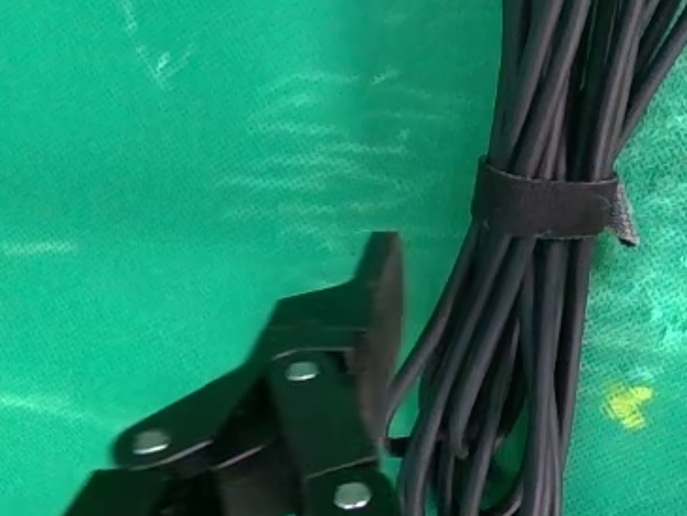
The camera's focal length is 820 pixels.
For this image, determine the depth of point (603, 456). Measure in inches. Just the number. 7.3
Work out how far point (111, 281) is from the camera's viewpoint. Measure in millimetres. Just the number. 215
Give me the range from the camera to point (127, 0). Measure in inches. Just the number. 7.7
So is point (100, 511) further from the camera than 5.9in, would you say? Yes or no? no
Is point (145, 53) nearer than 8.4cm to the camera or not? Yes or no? no
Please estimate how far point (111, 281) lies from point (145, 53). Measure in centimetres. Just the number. 5.6
